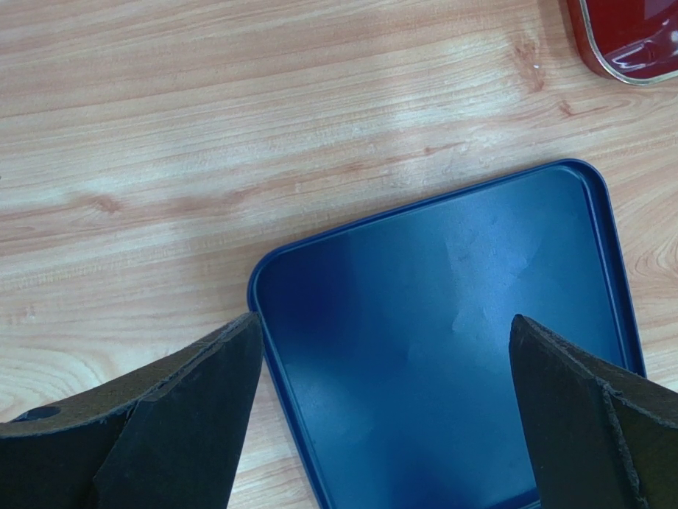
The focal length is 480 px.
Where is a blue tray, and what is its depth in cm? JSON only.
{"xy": [440, 376], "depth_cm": 25.0}
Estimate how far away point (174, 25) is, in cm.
20.6
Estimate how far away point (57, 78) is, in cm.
20.0
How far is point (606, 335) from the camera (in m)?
0.264
